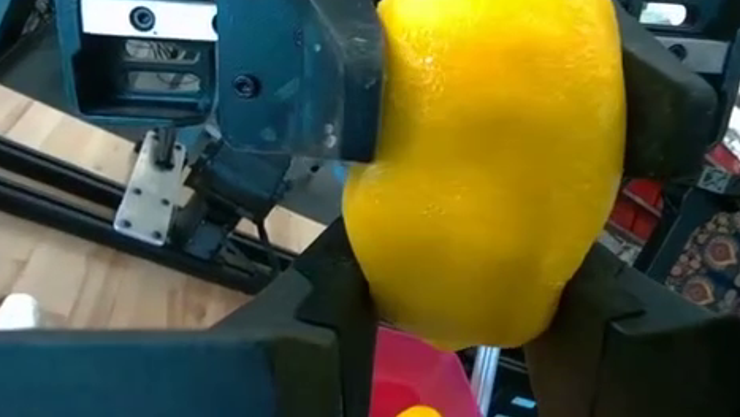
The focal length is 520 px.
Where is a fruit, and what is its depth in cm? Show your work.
Pixel: (477, 203)
Edges: (384, 108), (622, 153)
Size in pixels = sqrt((622 - 384)^2 + (153 - 108)^2) = 242 px
Actual size: about 3.4 cm
Distance from the camera = focal length * actual size / size in pixels = 520 * 3.4 / 242 = 7.3 cm
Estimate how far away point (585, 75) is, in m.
0.067
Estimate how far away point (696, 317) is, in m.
0.060
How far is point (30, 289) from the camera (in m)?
0.414
